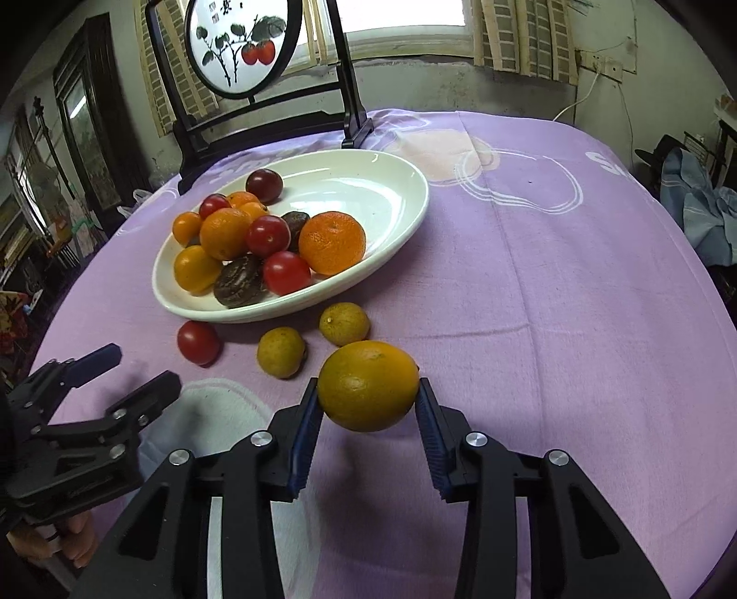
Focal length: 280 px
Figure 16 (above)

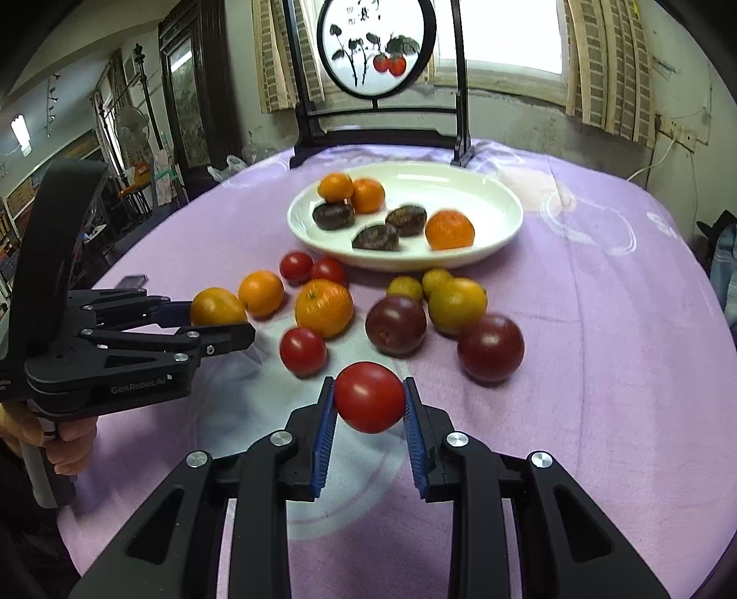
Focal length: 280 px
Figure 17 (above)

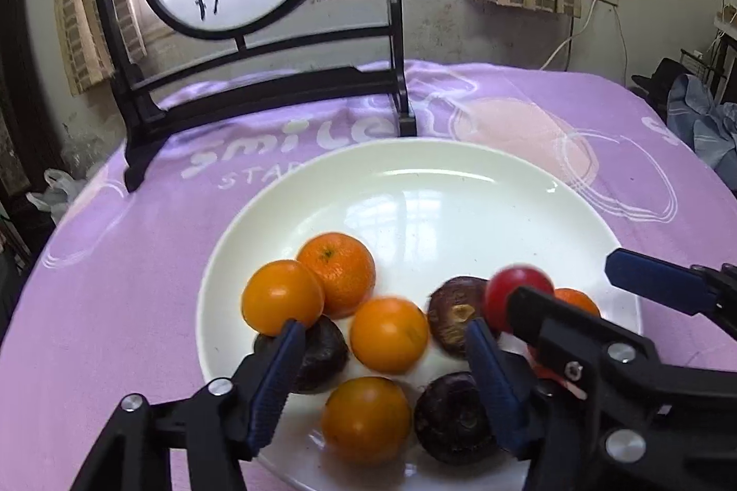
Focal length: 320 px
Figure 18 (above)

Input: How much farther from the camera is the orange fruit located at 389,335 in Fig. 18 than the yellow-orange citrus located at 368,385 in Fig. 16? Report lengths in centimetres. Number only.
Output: 2.8
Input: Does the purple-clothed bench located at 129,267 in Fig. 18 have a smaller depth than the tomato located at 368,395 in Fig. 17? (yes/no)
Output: no
